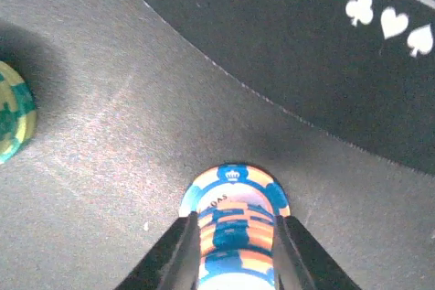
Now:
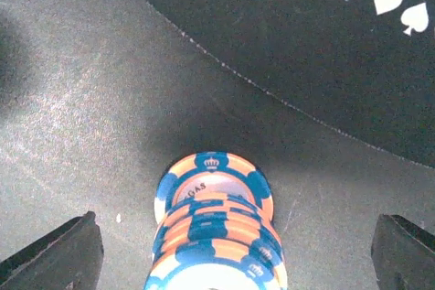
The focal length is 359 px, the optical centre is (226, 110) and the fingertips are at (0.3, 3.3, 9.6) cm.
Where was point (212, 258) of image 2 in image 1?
[239, 269]
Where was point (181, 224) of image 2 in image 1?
[205, 231]
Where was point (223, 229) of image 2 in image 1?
[245, 235]
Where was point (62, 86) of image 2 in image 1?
[97, 105]
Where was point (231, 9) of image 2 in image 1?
[250, 35]
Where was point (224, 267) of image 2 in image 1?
[250, 277]
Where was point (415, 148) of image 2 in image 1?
[424, 161]
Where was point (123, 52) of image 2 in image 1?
[152, 74]
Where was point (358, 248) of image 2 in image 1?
[372, 256]
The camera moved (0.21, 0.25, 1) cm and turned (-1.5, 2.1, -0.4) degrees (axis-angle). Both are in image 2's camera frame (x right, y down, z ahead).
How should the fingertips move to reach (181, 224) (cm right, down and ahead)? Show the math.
Same point in image 1: (205, 231)
Lens distortion: small
With the camera's turn undone = (205, 231) rotated by (1.5, -2.1, 0.4) degrees = (191, 221)
Disparity in x = 191 - 181 = 10 px
Pixels from centre = 191 - 226 = -35 px
Depth = (focal length * move right - pixels from centre * move ahead) / disparity = (359 * 0.21 - (-35) * 1) / 10 = (75.39 - (-35)) / 10 = 110.39 / 10 = 11.0 cm
Right of the camera = (x - centre x) * depth / focal length = (181 - 226) * 11.0 / 359 = -1.4 cm
Down from the camera = (y - centre y) * depth / focal length = (224 - 110) * 11.0 / 359 = 3.5 cm
Offset = (right, down, depth) - fingertips = (-1.4, 3.5, 11.0) - (0.3, 3.3, 9.6) = (-1.7, 0.2, 1.4) cm
If I closed now, would that point be between the fingertips? maybe
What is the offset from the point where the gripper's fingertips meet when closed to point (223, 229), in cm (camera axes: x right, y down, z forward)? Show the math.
Same point in image 1: (245, 235)
Lens distortion: small
With the camera's turn undone = (245, 235) rotated by (1.5, -2.1, 0.4) degrees = (231, 224)
Disparity in x = 231 - 223 = 8 px, too small to triangulate
Depth by eye: about 9.8 cm
Right of the camera = (x - centre x) * depth / focal length = (223 - 226) * 9.8 / 359 = -0.1 cm
Down from the camera = (y - centre y) * depth / focal length = (229 - 110) * 9.8 / 359 = 3.2 cm
Offset = (right, down, depth) - fingertips = (-0.1, 3.2, 9.8) - (0.3, 3.3, 9.6) = (-0.4, -0.1, 0.2) cm
If I closed now, would that point be between the fingertips? yes
